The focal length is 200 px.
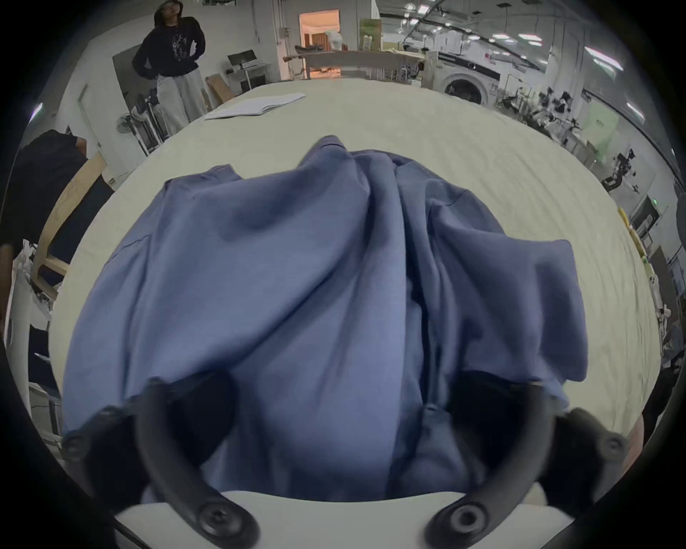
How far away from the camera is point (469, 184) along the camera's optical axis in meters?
0.161

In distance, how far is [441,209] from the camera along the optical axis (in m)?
0.101

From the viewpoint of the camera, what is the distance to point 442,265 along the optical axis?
9.7cm

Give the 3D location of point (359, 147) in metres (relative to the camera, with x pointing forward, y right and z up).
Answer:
(0.187, 0.017, 0.135)

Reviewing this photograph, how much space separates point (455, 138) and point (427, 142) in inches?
2.70

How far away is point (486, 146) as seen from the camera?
22.4 centimetres

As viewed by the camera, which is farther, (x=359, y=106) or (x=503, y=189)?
(x=359, y=106)

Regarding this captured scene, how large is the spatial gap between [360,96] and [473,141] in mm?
258

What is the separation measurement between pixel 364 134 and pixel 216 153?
0.193m

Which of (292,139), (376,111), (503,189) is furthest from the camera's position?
(376,111)

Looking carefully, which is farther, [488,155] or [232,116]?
[232,116]

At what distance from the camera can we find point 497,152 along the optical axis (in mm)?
219

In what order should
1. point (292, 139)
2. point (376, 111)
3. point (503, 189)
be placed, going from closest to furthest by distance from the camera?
1. point (503, 189)
2. point (292, 139)
3. point (376, 111)

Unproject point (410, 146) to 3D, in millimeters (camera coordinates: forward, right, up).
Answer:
(192, 76, 146)

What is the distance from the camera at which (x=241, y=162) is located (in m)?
0.183

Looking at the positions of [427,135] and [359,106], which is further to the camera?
[359,106]

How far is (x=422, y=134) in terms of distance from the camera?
0.707 feet

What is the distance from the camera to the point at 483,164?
18.8 centimetres

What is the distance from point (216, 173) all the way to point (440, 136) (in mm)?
277

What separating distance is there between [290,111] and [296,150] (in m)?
0.174

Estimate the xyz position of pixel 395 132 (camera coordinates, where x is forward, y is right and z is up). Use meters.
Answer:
(0.213, 0.067, 0.184)

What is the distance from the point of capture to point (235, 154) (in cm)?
19.3

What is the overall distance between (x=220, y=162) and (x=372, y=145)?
179 millimetres
